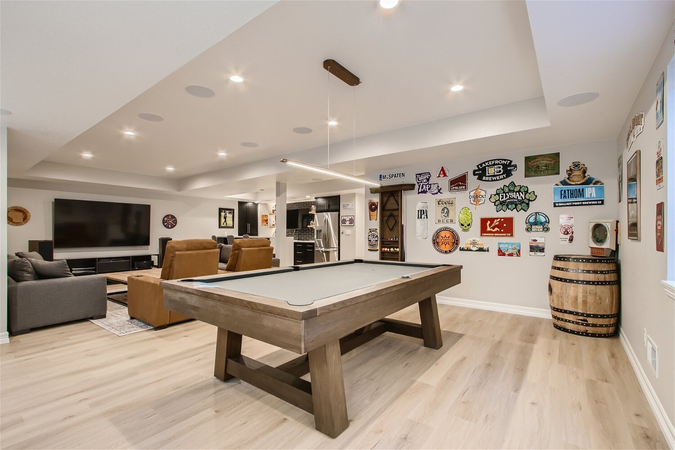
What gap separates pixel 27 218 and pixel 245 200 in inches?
217

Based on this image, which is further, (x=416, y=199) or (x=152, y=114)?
(x=416, y=199)

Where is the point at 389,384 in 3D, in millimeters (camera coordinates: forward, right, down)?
(2328, 382, 1179)

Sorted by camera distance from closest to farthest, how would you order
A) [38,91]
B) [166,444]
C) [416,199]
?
[166,444]
[38,91]
[416,199]

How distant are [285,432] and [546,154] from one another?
4.37 meters

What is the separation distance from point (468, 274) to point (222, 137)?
4256 millimetres

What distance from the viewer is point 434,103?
3.47 m

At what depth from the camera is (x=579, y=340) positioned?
3227mm

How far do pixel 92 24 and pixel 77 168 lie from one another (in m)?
6.35

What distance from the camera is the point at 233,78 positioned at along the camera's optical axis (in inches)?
114

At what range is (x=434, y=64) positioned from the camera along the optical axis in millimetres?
2645

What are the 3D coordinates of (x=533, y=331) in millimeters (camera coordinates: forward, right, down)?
(3529, 2207, 1196)

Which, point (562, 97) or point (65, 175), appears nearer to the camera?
point (562, 97)

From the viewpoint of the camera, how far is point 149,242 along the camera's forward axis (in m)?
8.56

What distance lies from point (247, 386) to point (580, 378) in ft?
8.27

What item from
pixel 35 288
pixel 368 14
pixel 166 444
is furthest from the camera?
pixel 35 288

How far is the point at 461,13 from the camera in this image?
203 cm

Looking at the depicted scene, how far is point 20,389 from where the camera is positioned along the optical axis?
7.43ft

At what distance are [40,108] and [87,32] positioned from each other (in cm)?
168

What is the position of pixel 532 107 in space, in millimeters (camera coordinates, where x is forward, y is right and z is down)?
(3336, 2067, -1250)

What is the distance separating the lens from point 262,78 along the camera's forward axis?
2926 millimetres

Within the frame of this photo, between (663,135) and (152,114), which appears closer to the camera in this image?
(663,135)

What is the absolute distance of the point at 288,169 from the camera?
5.67m
